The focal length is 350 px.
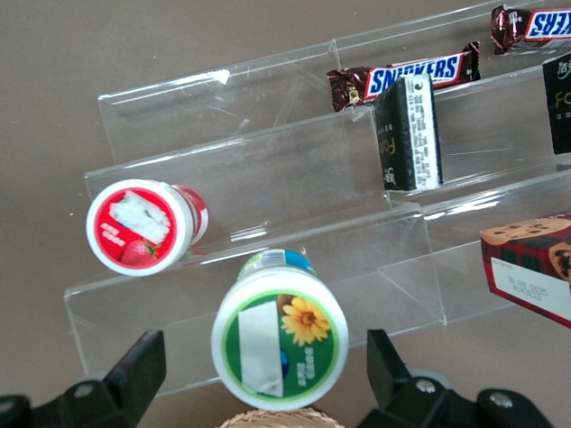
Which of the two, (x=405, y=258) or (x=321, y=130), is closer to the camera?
(x=405, y=258)

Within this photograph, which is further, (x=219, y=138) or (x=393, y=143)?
(x=219, y=138)

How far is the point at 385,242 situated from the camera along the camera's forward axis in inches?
8.57

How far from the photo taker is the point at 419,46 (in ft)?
1.18

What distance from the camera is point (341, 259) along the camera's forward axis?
21.7 cm

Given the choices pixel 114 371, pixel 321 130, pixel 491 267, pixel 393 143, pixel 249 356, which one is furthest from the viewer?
pixel 321 130

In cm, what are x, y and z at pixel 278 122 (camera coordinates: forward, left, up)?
(36.0, 0.7, 9.4)

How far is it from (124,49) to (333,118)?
0.22 meters

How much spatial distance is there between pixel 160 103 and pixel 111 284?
212 millimetres

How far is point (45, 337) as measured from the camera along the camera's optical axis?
0.36 meters

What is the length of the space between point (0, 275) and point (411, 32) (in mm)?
494

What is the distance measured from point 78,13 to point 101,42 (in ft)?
0.12

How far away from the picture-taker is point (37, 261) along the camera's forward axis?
35.7 cm

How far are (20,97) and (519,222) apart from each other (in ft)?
1.49

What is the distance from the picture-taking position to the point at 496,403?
3.43 inches

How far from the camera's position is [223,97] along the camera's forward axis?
35.6 centimetres

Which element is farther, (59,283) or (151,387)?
(59,283)

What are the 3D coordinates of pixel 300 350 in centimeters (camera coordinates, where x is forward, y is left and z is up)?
(13.1, -0.6, -5.2)

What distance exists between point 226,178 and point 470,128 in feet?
0.84

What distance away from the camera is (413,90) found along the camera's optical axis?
219 millimetres

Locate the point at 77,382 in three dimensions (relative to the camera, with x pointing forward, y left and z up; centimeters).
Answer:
(36.3, 21.9, -17.7)

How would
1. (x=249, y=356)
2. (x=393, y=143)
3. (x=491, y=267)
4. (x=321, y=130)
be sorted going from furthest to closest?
(x=321, y=130), (x=393, y=143), (x=491, y=267), (x=249, y=356)

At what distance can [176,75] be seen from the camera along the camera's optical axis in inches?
13.90
